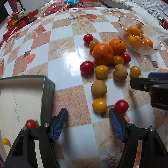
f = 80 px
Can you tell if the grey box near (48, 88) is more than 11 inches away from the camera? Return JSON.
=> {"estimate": false}
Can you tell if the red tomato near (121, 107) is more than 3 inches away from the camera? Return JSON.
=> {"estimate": true}
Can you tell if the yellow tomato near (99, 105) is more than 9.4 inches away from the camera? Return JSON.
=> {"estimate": false}
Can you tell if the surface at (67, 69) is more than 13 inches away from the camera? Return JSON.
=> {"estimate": false}
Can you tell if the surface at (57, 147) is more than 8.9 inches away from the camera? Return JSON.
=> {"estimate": false}
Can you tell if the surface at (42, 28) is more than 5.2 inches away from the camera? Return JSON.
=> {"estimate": true}
